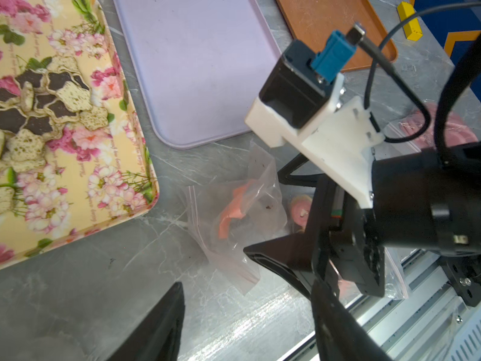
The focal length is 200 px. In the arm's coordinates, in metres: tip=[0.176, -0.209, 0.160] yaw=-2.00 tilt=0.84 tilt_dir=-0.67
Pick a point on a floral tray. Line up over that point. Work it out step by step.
Floral tray: pixel (94, 187)
Where the gripper would land: (216, 269)
Offset right in the image ≈ -0.136 m
Offset up in the image ≈ 0.081 m
Image right, in the arm's axes = (cos(yaw), sin(yaw)) = (cos(-2.00), sin(-2.00)) = (-0.416, -0.909)
Image up, in the arm's axes = (-sin(yaw), cos(yaw)) = (0.909, -0.416)
Move = offset right · image right + offset up · image up = -0.136 · (-0.416, -0.909) + 0.081 · (0.909, -0.416) = (0.130, 0.090) m
Target = tip + move = (0.176, -0.209) + (0.130, 0.090) = (0.306, -0.119) m
Length of the move = √(0.130² + 0.090²) = 0.158 m
Lined up before moving (within 0.02 m)? 0.158 ≥ 0.02, so no
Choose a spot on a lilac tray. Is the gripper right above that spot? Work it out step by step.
Lilac tray: pixel (204, 51)
Where the gripper would land: (216, 269)
Offset right in the image ≈ -0.033 m
Offset up in the image ≈ 0.288 m
Image right, in the arm's axes = (cos(yaw), sin(yaw)) = (cos(-2.00), sin(-2.00)) = (-0.416, -0.909)
Image up, in the arm's axes = (-sin(yaw), cos(yaw)) = (0.909, -0.416)
Move = offset right · image right + offset up · image up = -0.033 · (-0.416, -0.909) + 0.288 · (0.909, -0.416) = (0.276, -0.090) m
Target = tip + move = (0.176, -0.209) + (0.276, -0.090) = (0.452, -0.299) m
Length of the move = √(0.276² + (-0.090)²) = 0.290 m
Lined up (within 0.02 m)? 0.290 ≥ 0.02, so no
